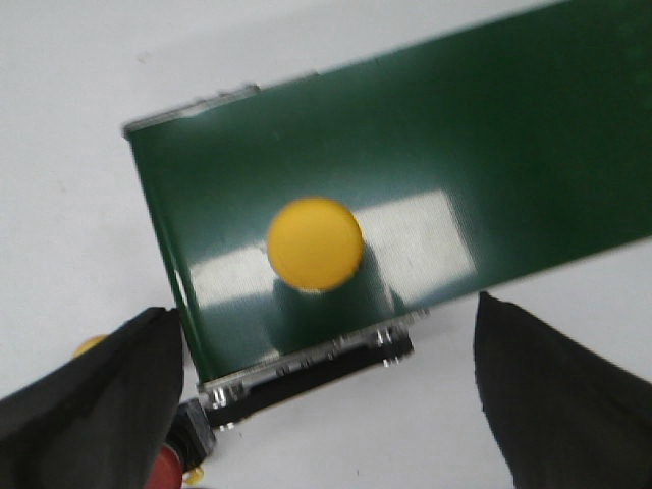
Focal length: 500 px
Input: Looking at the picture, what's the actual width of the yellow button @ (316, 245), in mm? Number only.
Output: 37
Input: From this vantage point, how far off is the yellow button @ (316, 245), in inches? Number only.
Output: 7.6
